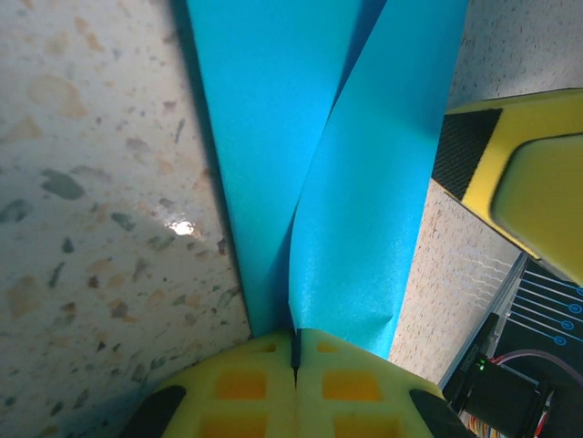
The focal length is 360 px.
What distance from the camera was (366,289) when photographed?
10.2 cm

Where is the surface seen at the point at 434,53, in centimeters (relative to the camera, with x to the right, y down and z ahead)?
(3.6, -4.1, 8.7)

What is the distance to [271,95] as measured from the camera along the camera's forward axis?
0.061m

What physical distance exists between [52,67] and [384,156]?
7.0 cm

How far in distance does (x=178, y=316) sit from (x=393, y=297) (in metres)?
0.071

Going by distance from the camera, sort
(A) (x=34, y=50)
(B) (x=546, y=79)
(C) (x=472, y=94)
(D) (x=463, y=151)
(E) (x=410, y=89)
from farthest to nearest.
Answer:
(B) (x=546, y=79) → (C) (x=472, y=94) → (D) (x=463, y=151) → (E) (x=410, y=89) → (A) (x=34, y=50)

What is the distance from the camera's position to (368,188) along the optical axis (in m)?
0.089

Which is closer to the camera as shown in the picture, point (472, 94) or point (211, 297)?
point (211, 297)

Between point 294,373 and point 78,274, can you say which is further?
point 294,373

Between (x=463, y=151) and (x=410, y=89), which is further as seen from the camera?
(x=463, y=151)

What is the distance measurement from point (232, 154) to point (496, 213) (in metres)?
0.049

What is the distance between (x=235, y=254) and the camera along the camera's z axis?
0.071 meters

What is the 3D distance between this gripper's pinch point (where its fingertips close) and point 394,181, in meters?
0.051

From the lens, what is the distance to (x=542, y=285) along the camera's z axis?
0.616m

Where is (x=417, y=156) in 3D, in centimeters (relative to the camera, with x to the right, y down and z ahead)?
(3.4, -1.7, 9.6)

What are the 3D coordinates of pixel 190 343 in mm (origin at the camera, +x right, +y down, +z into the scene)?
(-20, 24, 69)

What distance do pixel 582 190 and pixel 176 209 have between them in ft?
0.212

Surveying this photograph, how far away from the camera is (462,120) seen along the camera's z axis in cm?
10.4

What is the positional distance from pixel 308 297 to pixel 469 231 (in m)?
0.168

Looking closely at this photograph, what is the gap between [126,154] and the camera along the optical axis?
0.048m

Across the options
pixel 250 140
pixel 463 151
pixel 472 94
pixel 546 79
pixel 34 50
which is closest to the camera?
pixel 34 50

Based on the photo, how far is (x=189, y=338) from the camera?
6.8cm

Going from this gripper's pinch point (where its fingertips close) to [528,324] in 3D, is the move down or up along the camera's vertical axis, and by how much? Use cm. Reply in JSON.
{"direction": "down", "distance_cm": 15.9}

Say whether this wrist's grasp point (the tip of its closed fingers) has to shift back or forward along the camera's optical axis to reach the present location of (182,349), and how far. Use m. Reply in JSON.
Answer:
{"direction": "back", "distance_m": 0.025}

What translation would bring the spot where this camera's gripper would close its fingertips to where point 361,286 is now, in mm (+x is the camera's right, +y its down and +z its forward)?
(18, -15, 7)

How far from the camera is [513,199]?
0.205 ft

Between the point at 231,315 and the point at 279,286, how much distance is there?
1.2cm
